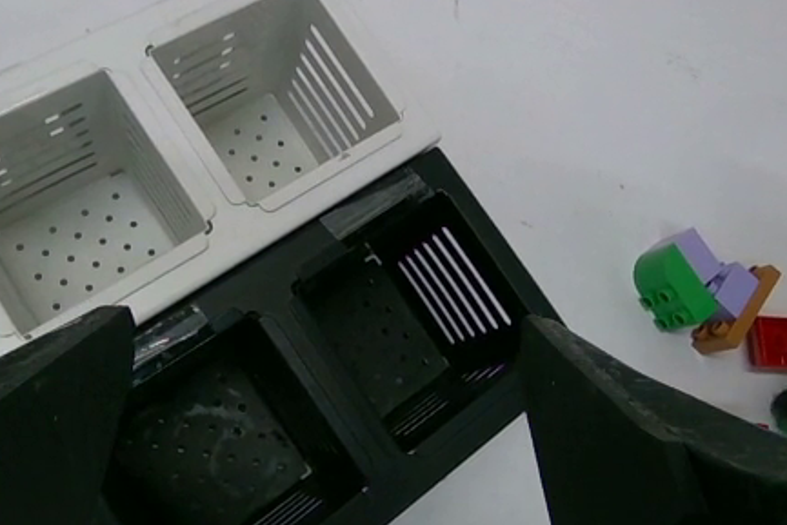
When the green lego seen at <671, 291> is moved to the white two-compartment box seen at <62, 146>, is the motion up or down in the image? Format: JSON
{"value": "up"}
The green lego seen at <671, 291> to the left of the fingertips? Format: JSON
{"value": false}
Looking at this wrist camera image, in which direction, left or right, would the brown lego seen at <711, 336> have to be shifted to sit in line with the gripper? Format: JSON
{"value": "left"}
Hey, can you tell me whether the white two-compartment box seen at <62, 146> is to the left of the gripper? Format: JSON
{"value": true}
On the screen, to get to the white two-compartment box seen at <62, 146>, which vertical direction does the brown lego seen at <711, 336> need to take? Format: JSON
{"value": "up"}
